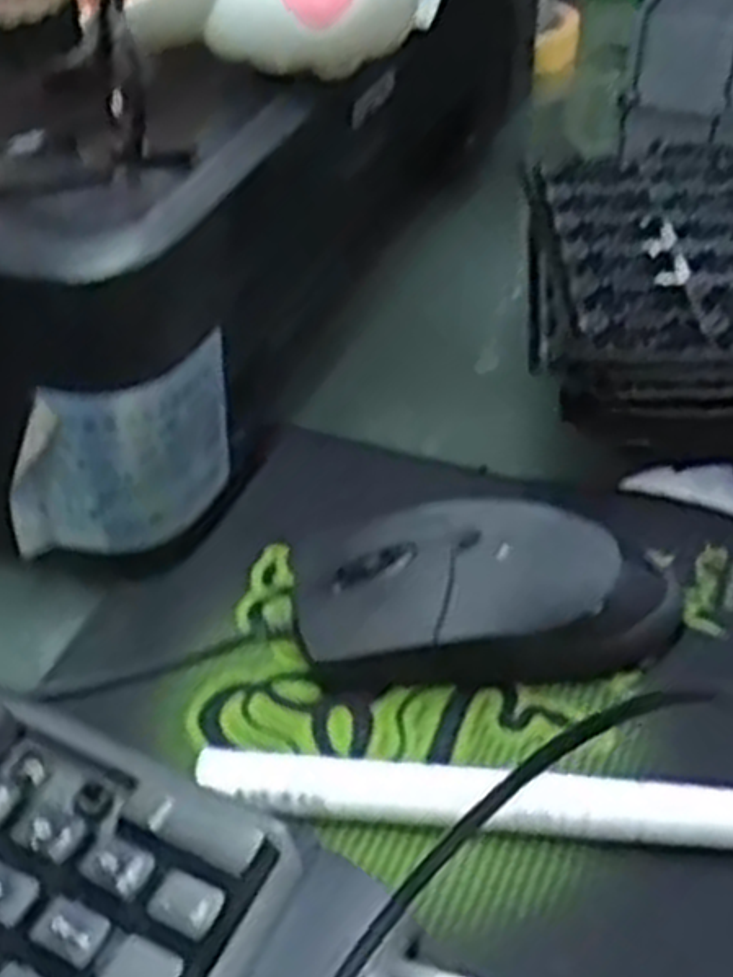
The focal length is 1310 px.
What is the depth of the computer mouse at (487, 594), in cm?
38.9
